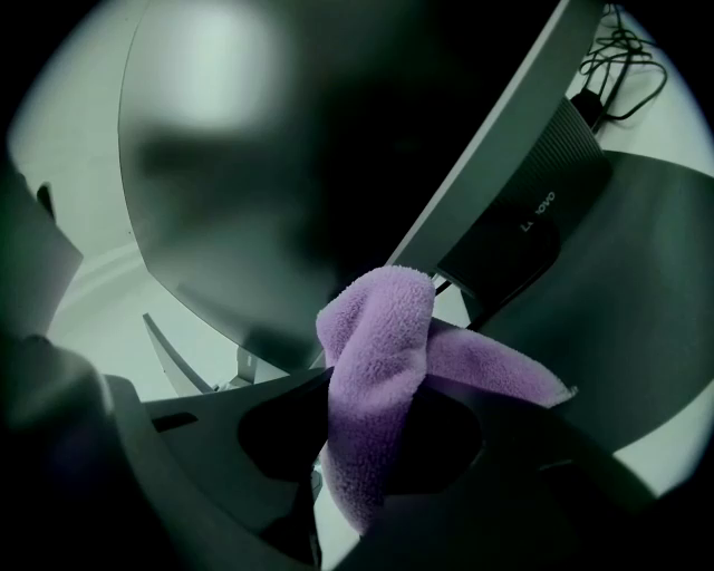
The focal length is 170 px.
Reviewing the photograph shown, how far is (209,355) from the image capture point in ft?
3.440

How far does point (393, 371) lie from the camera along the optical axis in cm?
7.1

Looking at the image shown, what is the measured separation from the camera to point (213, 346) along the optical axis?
1083 mm

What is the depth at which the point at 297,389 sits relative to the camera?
6.5 cm

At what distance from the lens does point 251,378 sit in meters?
0.782
